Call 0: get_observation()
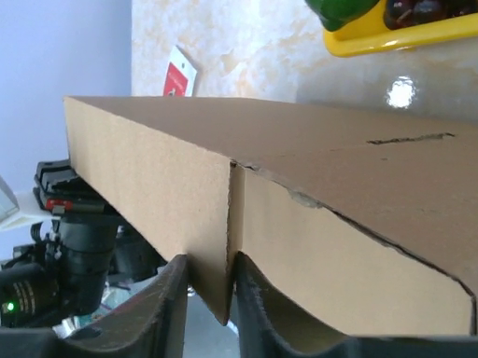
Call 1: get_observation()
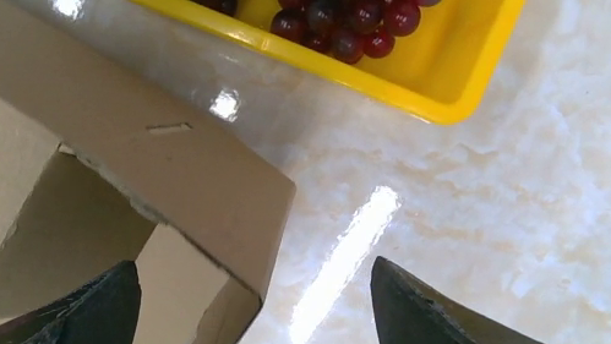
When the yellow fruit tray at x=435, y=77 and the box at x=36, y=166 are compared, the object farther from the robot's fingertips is the yellow fruit tray.
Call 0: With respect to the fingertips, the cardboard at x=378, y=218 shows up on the right side of the frame.
